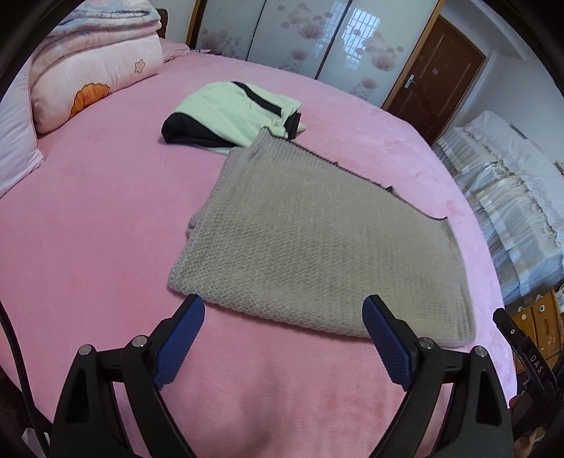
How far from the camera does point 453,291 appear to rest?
12.68 inches

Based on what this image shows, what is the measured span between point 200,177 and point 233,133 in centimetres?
12.2

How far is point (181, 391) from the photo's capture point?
0.15 metres

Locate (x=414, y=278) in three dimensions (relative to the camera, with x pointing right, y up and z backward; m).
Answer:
(0.223, -0.066, -0.311)

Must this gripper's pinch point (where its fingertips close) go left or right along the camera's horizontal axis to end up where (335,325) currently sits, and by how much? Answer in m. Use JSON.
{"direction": "right", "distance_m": 0.062}

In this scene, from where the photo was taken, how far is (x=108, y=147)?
299 millimetres

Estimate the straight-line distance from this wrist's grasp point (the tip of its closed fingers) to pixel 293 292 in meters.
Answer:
0.11

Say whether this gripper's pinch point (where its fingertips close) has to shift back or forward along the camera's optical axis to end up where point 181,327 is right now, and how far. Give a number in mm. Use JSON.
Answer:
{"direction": "back", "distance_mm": 47}

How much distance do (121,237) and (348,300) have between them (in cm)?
29.5

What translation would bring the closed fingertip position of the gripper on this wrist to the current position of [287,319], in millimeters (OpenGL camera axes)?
(7, -51, -90)

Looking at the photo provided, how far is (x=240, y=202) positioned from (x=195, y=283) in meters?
0.13

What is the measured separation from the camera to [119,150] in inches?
11.89

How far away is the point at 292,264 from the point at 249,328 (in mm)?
94

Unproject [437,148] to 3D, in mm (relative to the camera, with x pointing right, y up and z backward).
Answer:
(1425, 829, -1467)

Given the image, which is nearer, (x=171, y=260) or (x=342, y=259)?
(x=171, y=260)

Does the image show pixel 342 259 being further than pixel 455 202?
No

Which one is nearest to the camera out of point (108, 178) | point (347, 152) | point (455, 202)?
point (108, 178)

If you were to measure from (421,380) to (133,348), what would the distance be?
0.342 feet

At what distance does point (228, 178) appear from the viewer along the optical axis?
0.30 m

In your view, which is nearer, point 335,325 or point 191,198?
point 335,325

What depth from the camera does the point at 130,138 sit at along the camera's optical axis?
13.02 inches

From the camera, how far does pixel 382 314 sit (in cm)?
9.0

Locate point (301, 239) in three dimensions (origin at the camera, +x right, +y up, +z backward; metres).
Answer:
(0.026, 0.000, -0.287)

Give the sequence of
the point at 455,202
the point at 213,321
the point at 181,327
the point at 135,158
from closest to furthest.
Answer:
the point at 181,327
the point at 213,321
the point at 135,158
the point at 455,202

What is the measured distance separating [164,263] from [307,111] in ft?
2.18

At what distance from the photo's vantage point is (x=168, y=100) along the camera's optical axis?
0.47m

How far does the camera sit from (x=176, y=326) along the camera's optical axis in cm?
7.9
